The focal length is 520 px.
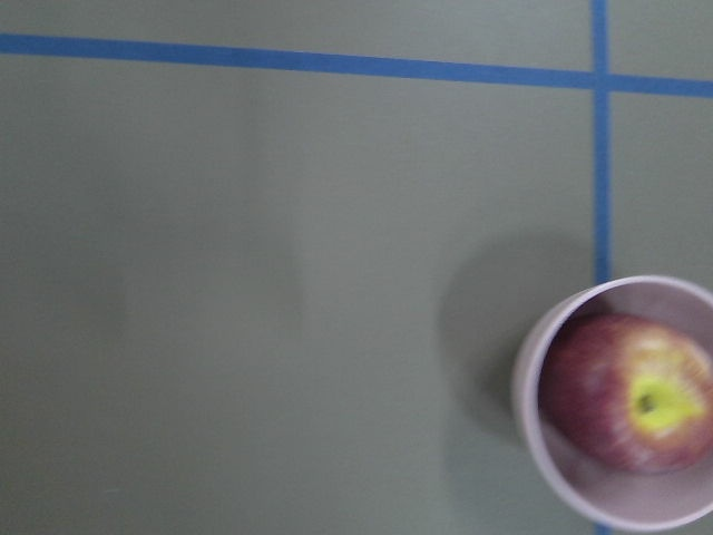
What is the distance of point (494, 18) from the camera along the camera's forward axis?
281 millimetres

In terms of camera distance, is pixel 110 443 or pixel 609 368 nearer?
pixel 609 368

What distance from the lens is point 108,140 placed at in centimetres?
26.3

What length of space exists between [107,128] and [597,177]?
26.3cm

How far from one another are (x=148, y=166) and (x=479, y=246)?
17.9 cm

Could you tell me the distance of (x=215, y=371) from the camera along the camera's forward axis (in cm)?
27.1

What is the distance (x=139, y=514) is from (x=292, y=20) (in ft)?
0.885

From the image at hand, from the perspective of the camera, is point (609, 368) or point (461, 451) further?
point (461, 451)

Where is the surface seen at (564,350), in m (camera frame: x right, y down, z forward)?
(0.105, 0.041, 0.262)

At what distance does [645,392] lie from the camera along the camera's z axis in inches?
9.43

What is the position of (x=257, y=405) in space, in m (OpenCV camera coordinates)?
(-0.052, 0.071, 0.273)

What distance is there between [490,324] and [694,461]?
11.2 cm

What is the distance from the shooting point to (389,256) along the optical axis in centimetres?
27.9

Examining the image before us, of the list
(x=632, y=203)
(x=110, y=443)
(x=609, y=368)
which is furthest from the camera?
(x=632, y=203)

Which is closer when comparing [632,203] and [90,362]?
[90,362]

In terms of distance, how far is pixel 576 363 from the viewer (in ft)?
0.836

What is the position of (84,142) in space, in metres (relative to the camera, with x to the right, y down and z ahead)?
(-0.138, -0.065, 0.262)

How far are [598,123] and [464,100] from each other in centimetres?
7.8

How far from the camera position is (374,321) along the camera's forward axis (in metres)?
0.278

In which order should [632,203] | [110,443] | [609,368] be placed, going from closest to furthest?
[609,368], [110,443], [632,203]

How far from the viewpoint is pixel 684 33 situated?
0.957 ft

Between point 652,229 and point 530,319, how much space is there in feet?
0.288

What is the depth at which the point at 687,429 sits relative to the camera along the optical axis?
0.777 ft
